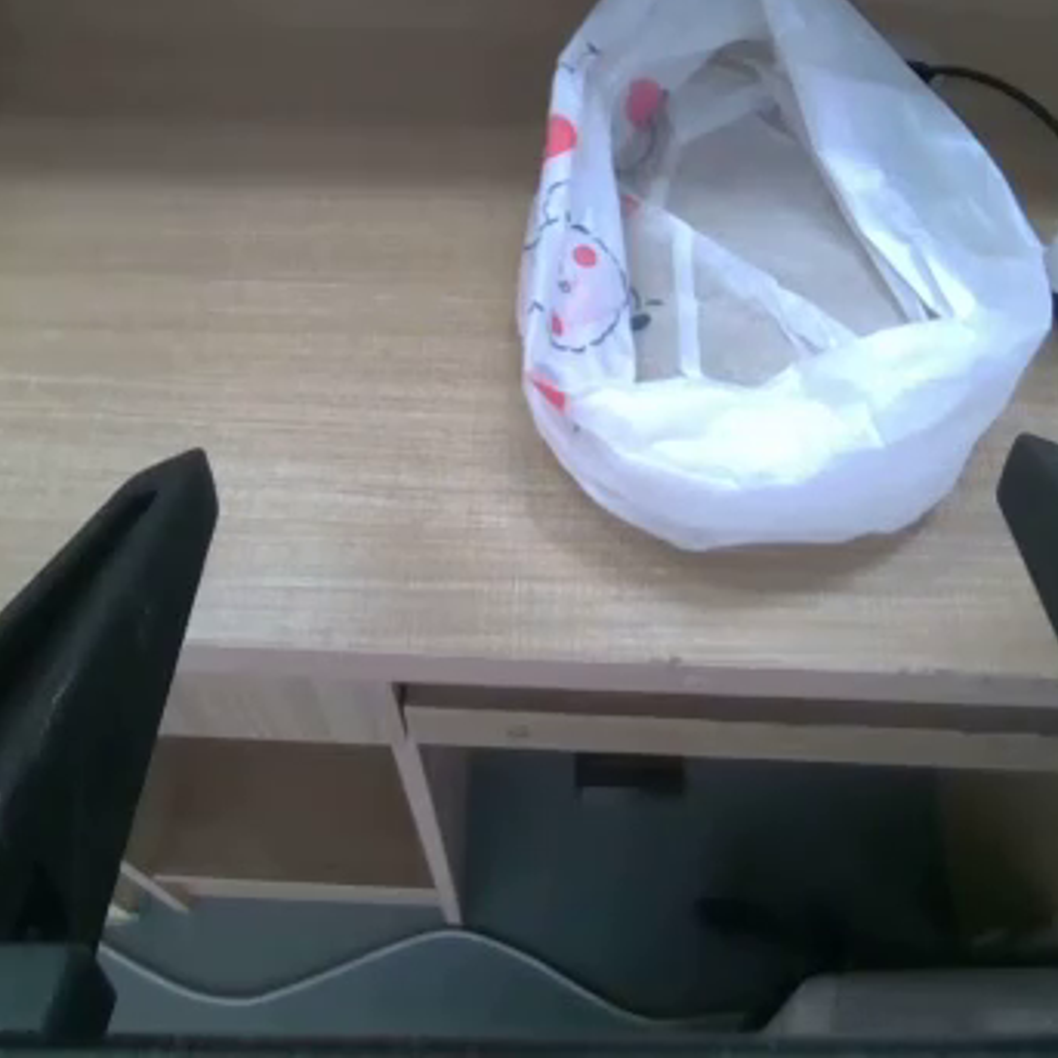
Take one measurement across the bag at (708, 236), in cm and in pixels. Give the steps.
True size ≈ 25.4 cm
Opposite edges: (556, 75), (945, 489)
Size in the image = √((945 − 556)² + (489 − 75)²) = 568 px
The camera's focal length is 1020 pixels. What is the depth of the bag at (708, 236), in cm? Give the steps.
Distance = focal length × true size ÷ size in the image = 1020 × 25.4 ÷ 568 = 45.6 cm
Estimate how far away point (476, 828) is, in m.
1.039
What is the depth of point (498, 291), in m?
0.493
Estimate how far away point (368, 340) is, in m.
0.474
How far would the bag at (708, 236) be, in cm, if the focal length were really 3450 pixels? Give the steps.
Distance = focal length × true size ÷ size in the image = 3450 × 25.4 ÷ 568 = 154.3 cm
